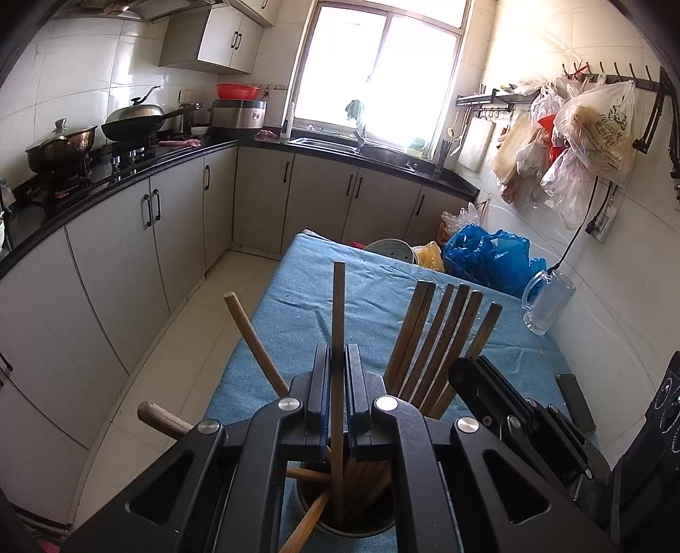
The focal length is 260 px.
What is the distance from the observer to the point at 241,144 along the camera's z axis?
128.9cm

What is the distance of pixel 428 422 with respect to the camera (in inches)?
2.81

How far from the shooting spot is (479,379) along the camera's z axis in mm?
111

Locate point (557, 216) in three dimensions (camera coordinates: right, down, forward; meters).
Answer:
(0.775, -0.240, 0.654)

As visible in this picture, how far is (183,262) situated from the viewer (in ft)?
3.64

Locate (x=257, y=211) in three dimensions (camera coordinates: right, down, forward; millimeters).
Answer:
(-505, -459, 1541)

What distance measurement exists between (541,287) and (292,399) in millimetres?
715

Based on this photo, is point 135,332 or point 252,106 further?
point 252,106

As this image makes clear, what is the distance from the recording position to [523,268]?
0.68 metres

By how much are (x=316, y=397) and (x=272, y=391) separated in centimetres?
22.2

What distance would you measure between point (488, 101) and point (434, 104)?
676 mm

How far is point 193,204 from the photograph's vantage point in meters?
1.05

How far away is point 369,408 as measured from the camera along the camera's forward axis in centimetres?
7.9

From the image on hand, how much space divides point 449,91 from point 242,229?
1809mm

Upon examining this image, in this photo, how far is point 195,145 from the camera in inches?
38.36

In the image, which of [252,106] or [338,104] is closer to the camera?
[252,106]

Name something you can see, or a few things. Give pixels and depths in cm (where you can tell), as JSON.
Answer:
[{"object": "single chopstick", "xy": [339, 306], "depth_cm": 11.8}, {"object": "thicker wooden handle", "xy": [164, 419]}, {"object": "holder", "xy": [340, 523]}, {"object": "blue-clothed worktop", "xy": [374, 289], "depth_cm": 48.7}]

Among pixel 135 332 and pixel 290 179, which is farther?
pixel 290 179
